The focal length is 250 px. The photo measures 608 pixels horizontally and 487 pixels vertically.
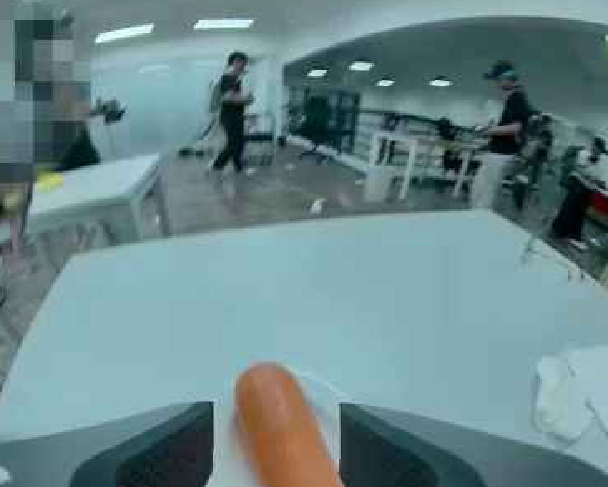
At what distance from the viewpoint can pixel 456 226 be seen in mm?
511

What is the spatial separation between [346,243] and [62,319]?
16.10 inches

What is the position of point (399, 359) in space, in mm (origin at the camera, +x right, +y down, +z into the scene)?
(93, 108, 219)

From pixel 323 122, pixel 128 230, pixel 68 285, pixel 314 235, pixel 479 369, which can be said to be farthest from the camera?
pixel 323 122

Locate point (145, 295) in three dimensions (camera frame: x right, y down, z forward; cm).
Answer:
(-19.0, 5.9, 26.3)

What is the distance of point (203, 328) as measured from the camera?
9.13 inches

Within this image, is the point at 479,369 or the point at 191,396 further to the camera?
the point at 479,369

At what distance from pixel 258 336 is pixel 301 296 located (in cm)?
7.7

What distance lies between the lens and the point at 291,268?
33.4 centimetres

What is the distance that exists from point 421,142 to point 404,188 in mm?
530

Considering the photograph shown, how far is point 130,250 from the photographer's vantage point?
0.34 meters

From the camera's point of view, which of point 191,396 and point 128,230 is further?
point 128,230

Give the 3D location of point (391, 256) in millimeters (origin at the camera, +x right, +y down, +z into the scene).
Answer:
(134, 19, 382)

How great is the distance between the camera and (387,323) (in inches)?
10.26

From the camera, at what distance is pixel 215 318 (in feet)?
0.81

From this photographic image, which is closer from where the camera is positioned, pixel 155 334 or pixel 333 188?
pixel 155 334

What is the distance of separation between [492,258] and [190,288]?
49.9cm

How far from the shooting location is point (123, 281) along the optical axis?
0.28 metres

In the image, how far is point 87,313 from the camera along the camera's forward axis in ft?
0.73

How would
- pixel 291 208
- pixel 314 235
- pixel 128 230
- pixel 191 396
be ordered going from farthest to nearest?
pixel 291 208 > pixel 128 230 > pixel 314 235 > pixel 191 396

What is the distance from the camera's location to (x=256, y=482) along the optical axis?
0.385 ft

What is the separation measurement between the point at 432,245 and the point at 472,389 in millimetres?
279

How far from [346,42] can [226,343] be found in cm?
483.2
